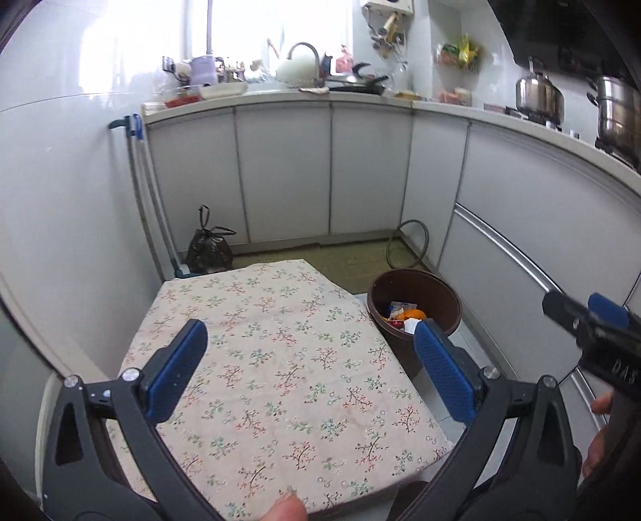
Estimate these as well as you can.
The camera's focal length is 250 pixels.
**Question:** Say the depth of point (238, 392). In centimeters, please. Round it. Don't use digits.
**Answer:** Forty-one centimetres.

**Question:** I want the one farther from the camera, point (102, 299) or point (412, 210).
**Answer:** Point (412, 210).

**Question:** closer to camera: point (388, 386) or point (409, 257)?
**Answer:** Point (388, 386).

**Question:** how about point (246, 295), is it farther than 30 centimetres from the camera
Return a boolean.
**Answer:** True

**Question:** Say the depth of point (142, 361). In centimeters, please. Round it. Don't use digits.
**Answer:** Forty-four centimetres.

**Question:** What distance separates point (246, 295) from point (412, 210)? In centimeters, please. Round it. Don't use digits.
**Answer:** Ninety-one centimetres.

